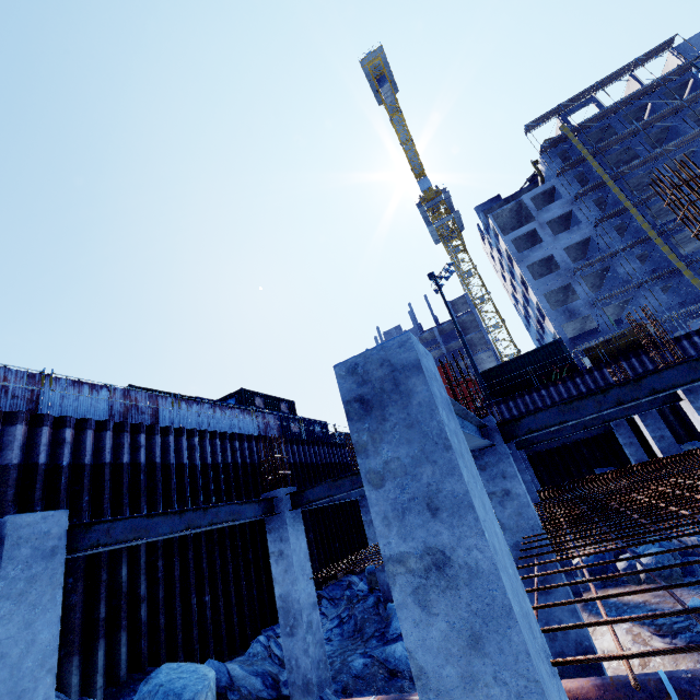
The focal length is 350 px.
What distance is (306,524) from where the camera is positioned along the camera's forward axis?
15969 mm

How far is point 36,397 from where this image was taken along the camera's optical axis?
10922 millimetres

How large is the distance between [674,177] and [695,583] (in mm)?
49040

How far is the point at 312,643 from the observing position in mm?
7113

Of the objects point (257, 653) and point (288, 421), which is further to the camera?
point (288, 421)

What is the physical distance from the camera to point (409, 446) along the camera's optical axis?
2.13m

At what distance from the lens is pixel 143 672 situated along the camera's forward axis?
8.35m

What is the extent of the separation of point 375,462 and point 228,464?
41.4 feet

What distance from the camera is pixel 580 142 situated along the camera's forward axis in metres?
41.0

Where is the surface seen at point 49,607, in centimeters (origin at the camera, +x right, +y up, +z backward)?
(-341, -292, -397)

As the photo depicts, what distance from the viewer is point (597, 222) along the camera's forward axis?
36969 millimetres

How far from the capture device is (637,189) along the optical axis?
4009cm

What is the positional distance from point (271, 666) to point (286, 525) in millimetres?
3276

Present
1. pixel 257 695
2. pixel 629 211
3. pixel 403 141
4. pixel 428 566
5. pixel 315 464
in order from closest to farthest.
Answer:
pixel 428 566, pixel 257 695, pixel 315 464, pixel 629 211, pixel 403 141

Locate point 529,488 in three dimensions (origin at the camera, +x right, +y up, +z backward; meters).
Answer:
(5.25, -4.03, -10.20)

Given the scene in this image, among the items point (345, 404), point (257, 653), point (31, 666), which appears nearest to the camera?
point (345, 404)

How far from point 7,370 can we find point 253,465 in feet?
28.1

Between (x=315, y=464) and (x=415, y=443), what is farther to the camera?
(x=315, y=464)

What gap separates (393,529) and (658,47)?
6042 centimetres

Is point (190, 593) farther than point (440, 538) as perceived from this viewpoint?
Yes

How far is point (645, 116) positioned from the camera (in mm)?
41094

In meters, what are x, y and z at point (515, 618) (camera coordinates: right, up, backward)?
(0.79, -1.29, -1.68)

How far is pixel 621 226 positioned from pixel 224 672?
4969 cm
